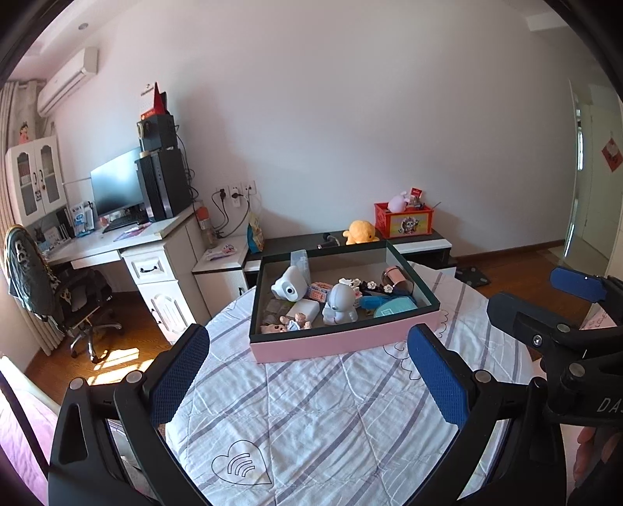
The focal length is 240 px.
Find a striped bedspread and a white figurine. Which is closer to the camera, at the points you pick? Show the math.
Striped bedspread: at (351, 429), depth ≈ 22.0 cm
White figurine: at (338, 310), depth ≈ 35.1 cm
Comparison: 22.0 < 35.1
Closer: striped bedspread
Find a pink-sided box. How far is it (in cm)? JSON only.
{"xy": [366, 260], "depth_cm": 52.9}
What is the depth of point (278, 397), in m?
0.271
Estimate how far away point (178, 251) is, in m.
1.097
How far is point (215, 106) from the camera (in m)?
1.168
